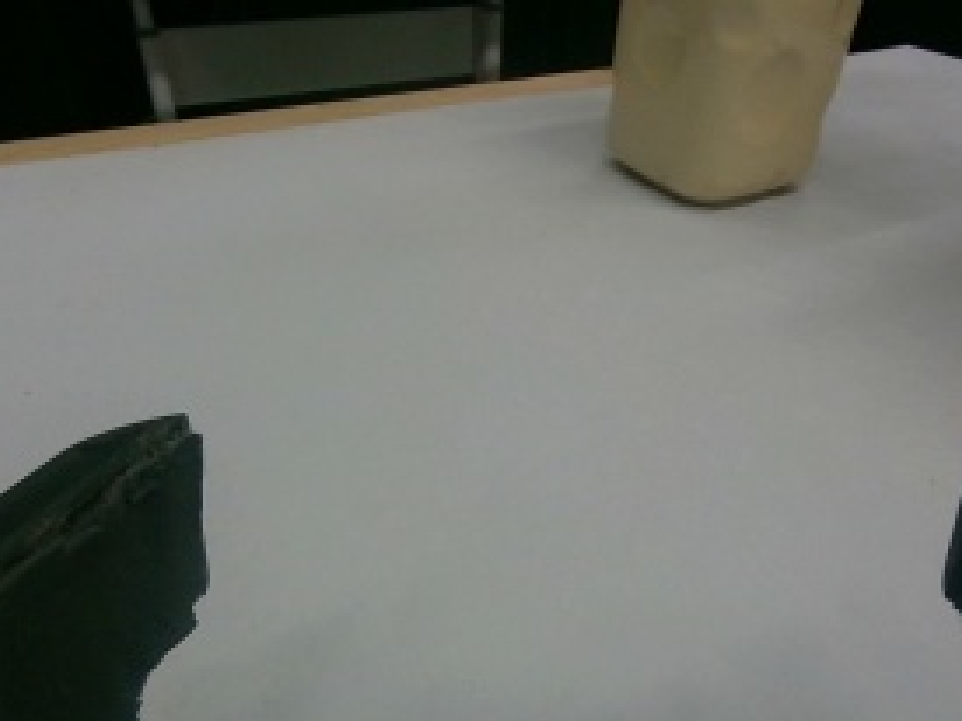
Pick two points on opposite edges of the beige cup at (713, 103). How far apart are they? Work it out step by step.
Actual size ≈ 9.6 cm
Edges: (613, 103), (827, 103)
Size in pixels = 827 − 613 = 214 px
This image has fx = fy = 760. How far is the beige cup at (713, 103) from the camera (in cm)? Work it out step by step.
Depth = focal length × actual size ÷ size in pixels = 760 × 9.6 ÷ 214 = 34.1 cm
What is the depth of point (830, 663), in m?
0.167
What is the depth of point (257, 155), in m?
0.381
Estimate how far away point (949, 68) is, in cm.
57.4
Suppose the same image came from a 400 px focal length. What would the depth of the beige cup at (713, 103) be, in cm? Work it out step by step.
Depth = focal length × actual size ÷ size in pixels = 400 × 9.6 ÷ 214 = 17.9 cm
